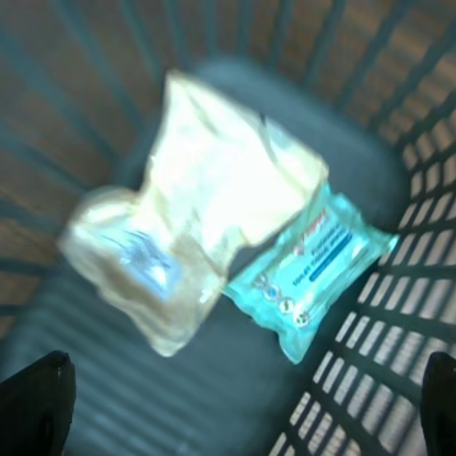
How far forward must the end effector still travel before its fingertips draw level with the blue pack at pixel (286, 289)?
approximately 20.4 centimetres

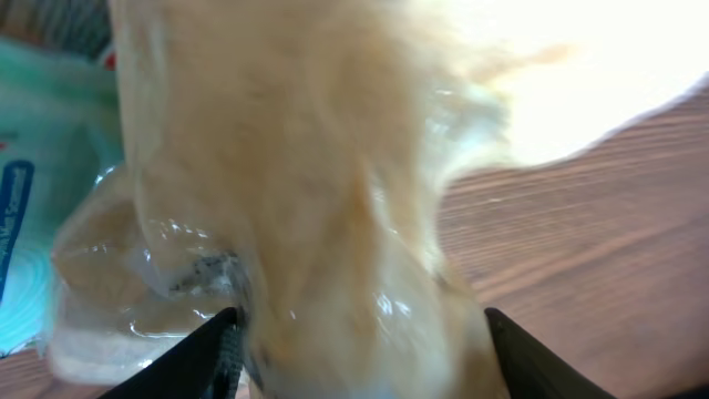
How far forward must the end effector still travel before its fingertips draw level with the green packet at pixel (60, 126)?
approximately 5.6 centimetres

